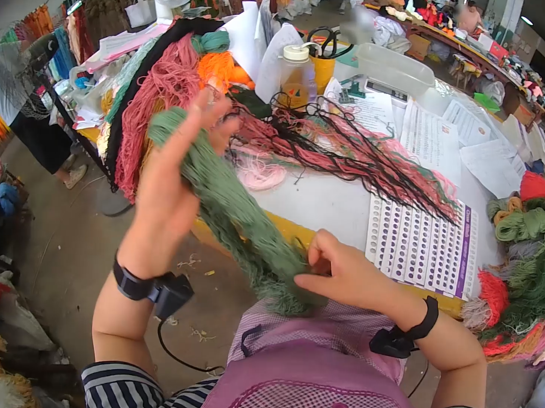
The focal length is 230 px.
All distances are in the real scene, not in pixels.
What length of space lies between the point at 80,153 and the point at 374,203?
6.555 ft

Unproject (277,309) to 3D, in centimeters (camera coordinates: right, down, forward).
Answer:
(0.9, 22.8, 46.1)

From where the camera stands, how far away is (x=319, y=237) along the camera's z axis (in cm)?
29.7

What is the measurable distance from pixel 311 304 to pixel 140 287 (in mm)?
365

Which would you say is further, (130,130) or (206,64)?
(206,64)

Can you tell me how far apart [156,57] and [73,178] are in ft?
4.69

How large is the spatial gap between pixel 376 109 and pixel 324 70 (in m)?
0.19

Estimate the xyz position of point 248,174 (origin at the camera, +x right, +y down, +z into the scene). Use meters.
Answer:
(-0.049, -0.060, 0.465)

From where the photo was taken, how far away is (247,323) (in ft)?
1.63

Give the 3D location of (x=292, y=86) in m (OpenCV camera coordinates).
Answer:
(0.049, -0.292, 0.521)

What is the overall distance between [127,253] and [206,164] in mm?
130

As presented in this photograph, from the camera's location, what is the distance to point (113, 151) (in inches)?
16.81

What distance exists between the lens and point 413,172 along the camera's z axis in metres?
0.46

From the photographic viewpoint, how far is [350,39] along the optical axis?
2383 mm

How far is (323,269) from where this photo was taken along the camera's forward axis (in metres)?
0.33

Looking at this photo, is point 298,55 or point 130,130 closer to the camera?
point 130,130

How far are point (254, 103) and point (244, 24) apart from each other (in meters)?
0.20

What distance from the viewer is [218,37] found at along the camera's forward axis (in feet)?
1.25

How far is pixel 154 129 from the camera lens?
8.37 inches

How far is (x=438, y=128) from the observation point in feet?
1.84

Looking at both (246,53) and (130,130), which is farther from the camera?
(246,53)
